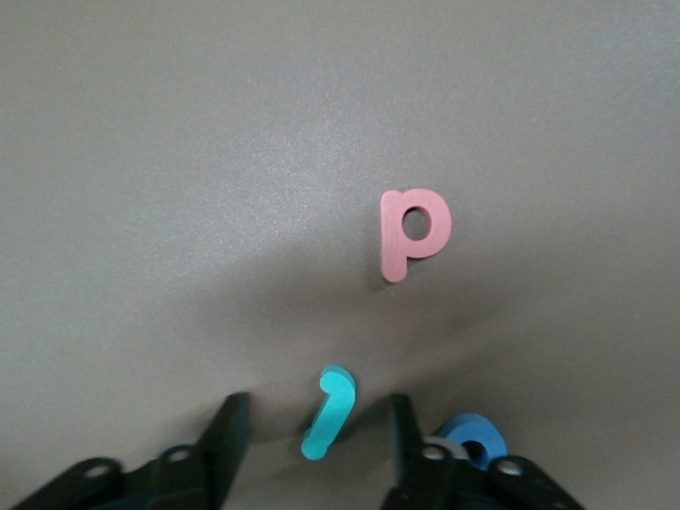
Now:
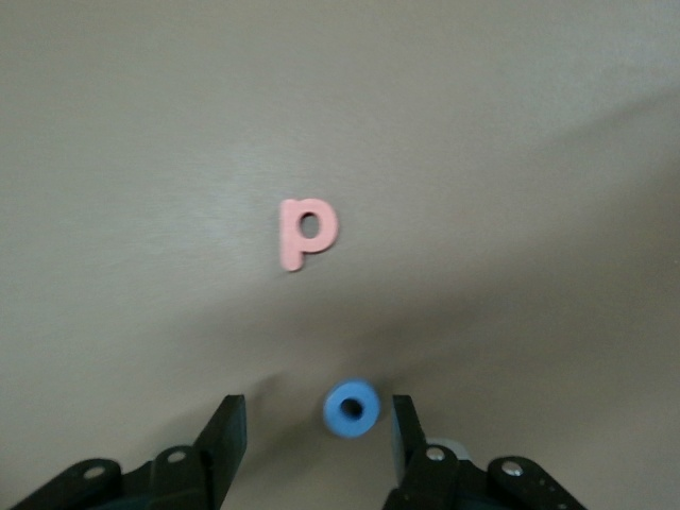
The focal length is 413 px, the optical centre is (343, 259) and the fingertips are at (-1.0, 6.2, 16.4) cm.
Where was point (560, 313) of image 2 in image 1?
out of view
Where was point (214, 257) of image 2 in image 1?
[294, 266]
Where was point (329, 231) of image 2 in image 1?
[441, 230]
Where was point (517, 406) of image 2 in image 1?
out of view
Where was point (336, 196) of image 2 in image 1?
[448, 184]
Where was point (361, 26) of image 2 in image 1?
out of view
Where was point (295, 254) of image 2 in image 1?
[399, 261]
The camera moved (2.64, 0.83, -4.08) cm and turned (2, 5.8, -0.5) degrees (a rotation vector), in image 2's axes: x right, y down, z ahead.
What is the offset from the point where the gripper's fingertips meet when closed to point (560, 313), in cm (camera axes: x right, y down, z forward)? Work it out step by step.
In image 1: out of view, so can't triangulate
Estimated depth ≈ 20.6 cm
Right of the camera = (x − centre x) × depth ÷ focal length = (560 − 343) × 20.6 ÷ 413 = 10.8 cm
Down from the camera = (y − centre y) × depth ÷ focal length = (313 − 259) × 20.6 ÷ 413 = 2.7 cm
From the fingertips = (right, down, depth) − fingertips = (10.8, 2.7, 20.6) − (-1.0, 6.2, 16.4) = (11.8, -3.5, 4.2) cm
If I closed now, would that point be between the fingertips? no
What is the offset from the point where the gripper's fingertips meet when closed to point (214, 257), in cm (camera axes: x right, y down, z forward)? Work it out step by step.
In image 1: (294, 266)
Lens distortion: small
Corrected for the turn = (294, 266) rotated by (-2, -5.8, 0.5) degrees = (251, 280)
Parallax in x = 251 − 214 = 37 px
Pixels from centre = 251 − 343 = -92 px
Depth = (focal length × move right − pixels from centre × move ahead) ÷ parallax = (413 × 2.64 − (-92) × (-4.08)) ÷ 37 = (1090.32 − 375.36) ÷ 37 = 714.96 ÷ 37 = 19.3 cm
Right of the camera = (x − centre x) × depth ÷ focal length = (214 − 343) × 19.3 ÷ 413 = -6.0 cm
Down from the camera = (y − centre y) × depth ÷ focal length = (257 − 259) × 19.3 ÷ 413 = -0.1 cm
From the fingertips = (right, down, depth) − fingertips = (-6.0, -0.1, 19.3) − (-1.0, 6.2, 16.4) = (-5.0, -6.3, 2.9) cm
If I closed now, would that point be between the fingertips? no
